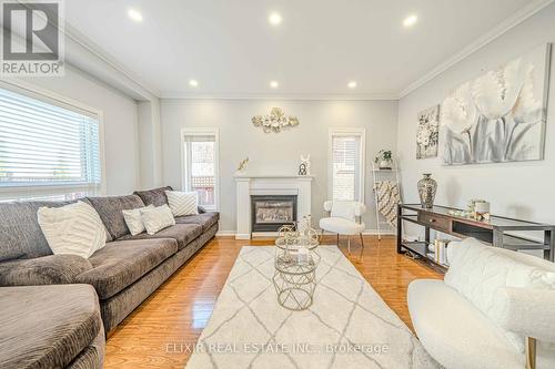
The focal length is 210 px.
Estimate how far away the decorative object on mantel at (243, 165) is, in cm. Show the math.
Opposite edges: (246, 157), (238, 172)
Actual span ≈ 34.7 cm
Span in the image = √((246 - 238)² + (172 - 157)²) = 17 px
Depth = focal length × actual span / span in the image = 210 × 34.7 / 17 = 428.6 cm
